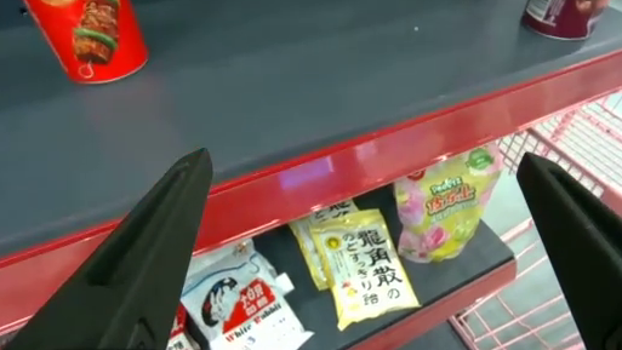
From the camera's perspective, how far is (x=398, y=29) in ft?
1.22

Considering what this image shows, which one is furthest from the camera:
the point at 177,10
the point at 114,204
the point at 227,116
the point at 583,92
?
the point at 177,10

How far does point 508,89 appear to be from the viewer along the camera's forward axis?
0.30 meters

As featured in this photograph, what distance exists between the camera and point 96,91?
32.6cm

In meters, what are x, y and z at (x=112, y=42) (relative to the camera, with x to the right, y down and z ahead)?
(-0.153, -0.102, 0.317)

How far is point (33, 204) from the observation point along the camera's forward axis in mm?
241

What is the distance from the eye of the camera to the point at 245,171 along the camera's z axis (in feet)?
0.83

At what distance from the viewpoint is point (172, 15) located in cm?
41.8

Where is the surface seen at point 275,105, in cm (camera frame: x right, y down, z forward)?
(-2.6, -5.0, 29.4)

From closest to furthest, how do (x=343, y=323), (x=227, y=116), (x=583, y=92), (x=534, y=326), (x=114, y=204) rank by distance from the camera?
(x=114, y=204) < (x=227, y=116) < (x=583, y=92) < (x=343, y=323) < (x=534, y=326)

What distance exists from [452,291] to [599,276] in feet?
1.95

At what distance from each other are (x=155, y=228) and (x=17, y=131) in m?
0.27

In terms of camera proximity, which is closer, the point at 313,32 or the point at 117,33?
the point at 117,33

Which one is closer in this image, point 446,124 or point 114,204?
point 114,204

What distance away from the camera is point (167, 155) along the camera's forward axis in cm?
26.3

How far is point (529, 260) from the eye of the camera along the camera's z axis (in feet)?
4.00

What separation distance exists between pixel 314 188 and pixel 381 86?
100 mm

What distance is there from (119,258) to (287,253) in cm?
60.6

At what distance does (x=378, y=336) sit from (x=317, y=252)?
0.537 feet

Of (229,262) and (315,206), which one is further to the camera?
(229,262)

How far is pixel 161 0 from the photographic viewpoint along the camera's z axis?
445 millimetres

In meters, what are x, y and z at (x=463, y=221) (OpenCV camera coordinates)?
(0.245, 0.075, 0.621)

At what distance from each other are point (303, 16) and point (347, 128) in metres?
0.19
